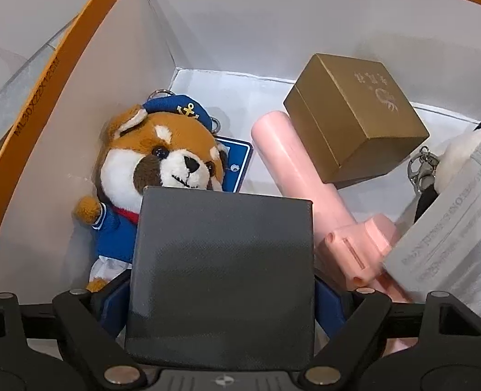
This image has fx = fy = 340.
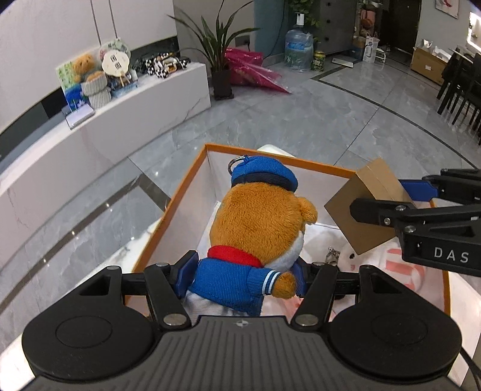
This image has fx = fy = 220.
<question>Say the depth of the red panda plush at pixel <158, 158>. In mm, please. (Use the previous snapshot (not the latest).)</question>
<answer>162 millimeters</answer>
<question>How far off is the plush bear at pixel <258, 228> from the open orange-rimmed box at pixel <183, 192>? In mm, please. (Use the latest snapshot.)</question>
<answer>141 millimeters</answer>
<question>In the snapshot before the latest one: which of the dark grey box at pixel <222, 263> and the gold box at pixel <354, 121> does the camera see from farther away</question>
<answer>the gold box</answer>
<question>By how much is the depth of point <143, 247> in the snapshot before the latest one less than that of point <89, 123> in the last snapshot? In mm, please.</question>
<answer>692 millimeters</answer>
